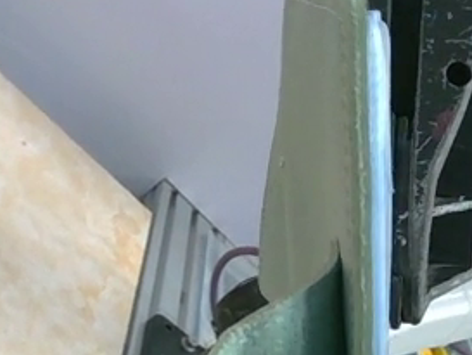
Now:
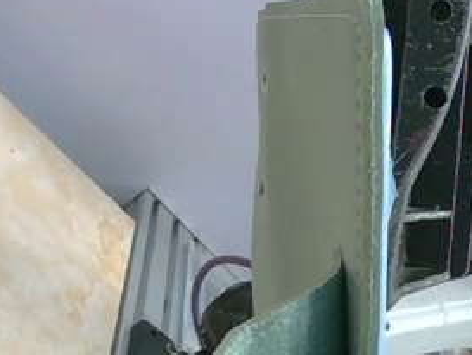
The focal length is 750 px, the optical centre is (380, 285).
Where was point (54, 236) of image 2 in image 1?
[66, 230]
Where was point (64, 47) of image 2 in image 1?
[77, 36]
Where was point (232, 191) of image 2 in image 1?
[251, 180]
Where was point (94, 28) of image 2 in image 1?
[106, 16]
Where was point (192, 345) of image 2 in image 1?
[209, 339]
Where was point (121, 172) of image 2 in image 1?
[138, 162]
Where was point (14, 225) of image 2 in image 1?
[25, 220]
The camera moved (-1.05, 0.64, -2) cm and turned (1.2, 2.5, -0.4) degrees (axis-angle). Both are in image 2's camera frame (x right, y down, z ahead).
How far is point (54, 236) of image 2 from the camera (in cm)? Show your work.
Match in image 1: (66, 230)
Lens distortion: small
Without the rotation = (66, 230) rotated by (-1.2, -2.5, 0.4) degrees = (28, 243)
Shift in x = 28 - 54 = -26 px
Pixels from centre = 28 - 380 = -352 px
Depth = (focal length × move right - pixels from centre × move ahead) / shift = (750 × (-1.05) - (-352) × (-2)) / (-26) = (-787.5 - 704) / (-26) = -1491.5 / (-26) = 57.4 cm
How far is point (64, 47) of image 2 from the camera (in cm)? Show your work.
Match in image 1: (77, 36)
Lens distortion: small
Without the rotation = (77, 36) rotated by (-1.2, -2.5, 0.4) degrees = (42, 47)
Shift in x = 42 - 64 = -22 px
Pixels from centre = 42 - 380 = -338 px
Depth = (focal length × move right - pixels from centre × move ahead) / shift = (750 × (-1.05) - (-338) × (-2)) / (-22) = (-787.5 - 676) / (-22) = -1463.5 / (-22) = 66.5 cm
